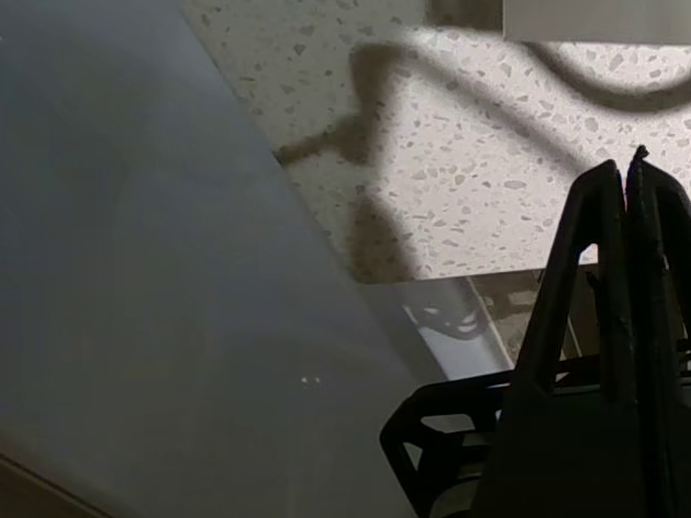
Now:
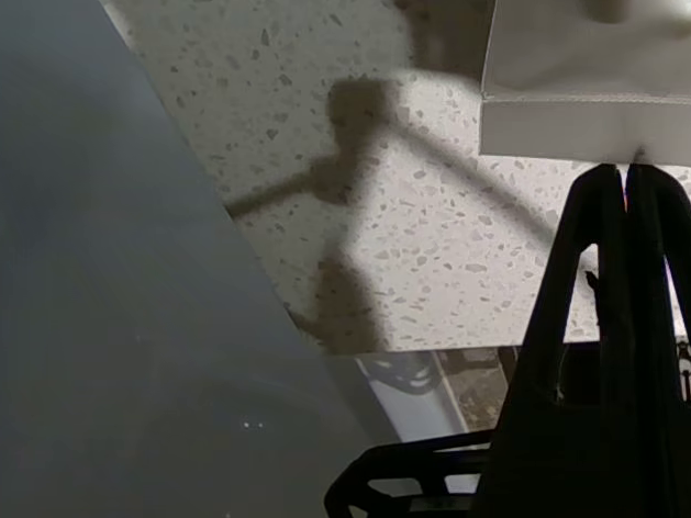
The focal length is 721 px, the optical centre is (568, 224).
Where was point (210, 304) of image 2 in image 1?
[261, 263]
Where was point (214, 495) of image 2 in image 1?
[278, 447]
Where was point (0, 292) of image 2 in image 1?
[63, 258]
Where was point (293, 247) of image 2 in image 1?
[330, 171]
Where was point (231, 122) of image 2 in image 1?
[258, 39]
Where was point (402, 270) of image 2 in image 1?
[440, 191]
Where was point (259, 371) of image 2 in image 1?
[313, 327]
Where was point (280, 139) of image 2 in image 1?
[308, 55]
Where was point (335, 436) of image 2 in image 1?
[389, 388]
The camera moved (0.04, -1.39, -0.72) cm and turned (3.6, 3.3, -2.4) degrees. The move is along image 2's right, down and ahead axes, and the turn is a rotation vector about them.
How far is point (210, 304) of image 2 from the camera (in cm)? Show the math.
In image 1: (261, 263)
Lens distortion: small
Corrected for the turn = (261, 263) rotated by (-3.6, -3.3, 2.4) degrees = (207, 296)
Shift in y = 296 - 304 = -8 px, too small to triangulate
Depth by eye ≈ 115.0 cm
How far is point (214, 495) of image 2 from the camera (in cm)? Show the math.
In image 1: (278, 447)
Lens distortion: small
Corrected for the turn = (278, 447) rotated by (-3.6, -3.3, 2.4) degrees = (211, 490)
Shift in y = 490 - 495 = -5 px, too small to triangulate
Depth by eye ≈ 125.5 cm
